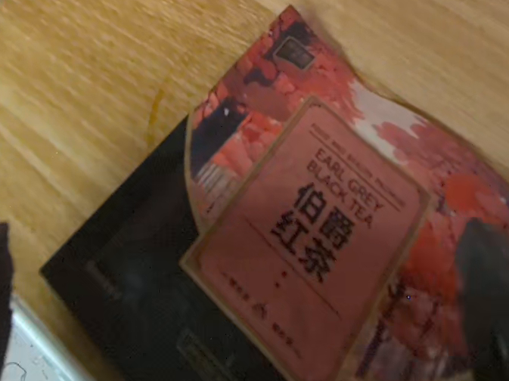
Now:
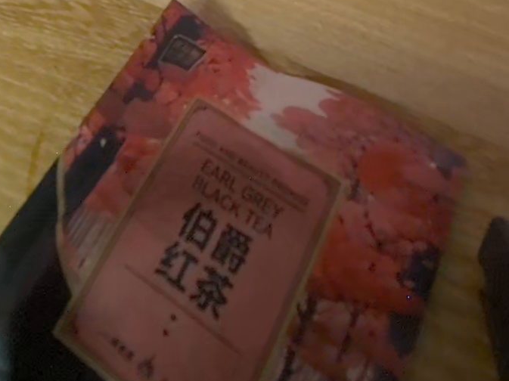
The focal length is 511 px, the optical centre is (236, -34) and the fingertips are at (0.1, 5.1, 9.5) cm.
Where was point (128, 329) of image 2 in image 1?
[245, 274]
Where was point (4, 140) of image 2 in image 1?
[125, 88]
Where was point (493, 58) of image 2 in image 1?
out of view
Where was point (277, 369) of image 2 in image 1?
[370, 335]
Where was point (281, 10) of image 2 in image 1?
[374, 39]
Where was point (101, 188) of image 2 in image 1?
[227, 151]
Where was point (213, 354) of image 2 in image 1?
[317, 311]
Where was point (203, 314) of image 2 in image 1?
[310, 277]
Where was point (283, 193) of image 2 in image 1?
[384, 193]
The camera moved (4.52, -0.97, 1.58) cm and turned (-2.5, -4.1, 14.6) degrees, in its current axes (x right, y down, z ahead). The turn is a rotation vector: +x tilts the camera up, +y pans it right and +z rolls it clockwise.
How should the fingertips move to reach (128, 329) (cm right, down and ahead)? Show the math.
Same point in image 1: (245, 274)
Lens distortion: small
Corrected for the turn = (245, 274) rotated by (2.5, 4.1, -14.6) degrees = (354, 231)
Parallax in x = 354 - 128 = 226 px
Pixels from centre = 354 - 236 = 118 px
Depth = (focal length * move right - pixels from centre * move ahead) / parallax = (511 * 4.52 - 118 * 1.58) / 226 = (2309.72 - 186.44) / 226 = 2123.28 / 226 = 9.4 cm
Right of the camera ≈ -2.0 cm
Down from the camera ≈ 6.2 cm
Offset = (right, down, depth) - fingertips = (-2.0, 6.2, 9.4) - (0.1, 5.1, 9.5) = (-2.1, 1.1, -0.1) cm
Would closing now pinch that exact spot? maybe
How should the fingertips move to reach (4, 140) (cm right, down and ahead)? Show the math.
Same point in image 1: (125, 88)
Lens distortion: small
Corrected for the turn = (125, 88) rotated by (2.5, 4.1, -14.6) degrees = (194, 83)
Parallax in x = 194 - 4 = 190 px
Pixels from centre = 194 - 236 = -42 px
Depth = (focal length * move right - pixels from centre * move ahead) / parallax = (511 * 4.52 - (-42) * 1.58) / 190 = (2309.72 - (-66.36)) / 190 = 2376.08 / 190 = 12.5 cm
Right of the camera ≈ -5.7 cm
Down from the camera ≈ 4.0 cm
Offset = (right, down, depth) - fingertips = (-5.7, 4.0, 12.5) - (0.1, 5.1, 9.5) = (-5.8, -1.1, 3.0) cm
Would closing now pinch that exact spot? no
